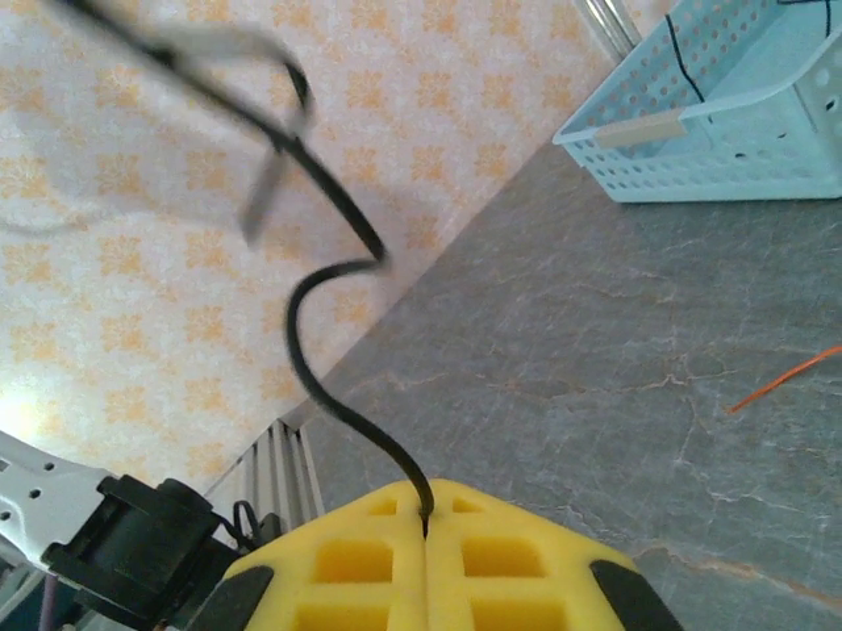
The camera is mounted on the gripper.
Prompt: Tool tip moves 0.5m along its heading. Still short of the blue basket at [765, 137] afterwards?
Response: no

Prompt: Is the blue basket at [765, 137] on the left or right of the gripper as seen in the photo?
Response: right

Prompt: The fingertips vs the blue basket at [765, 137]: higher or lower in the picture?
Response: lower

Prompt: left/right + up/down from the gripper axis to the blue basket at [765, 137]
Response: right by 0.185m and up by 0.036m

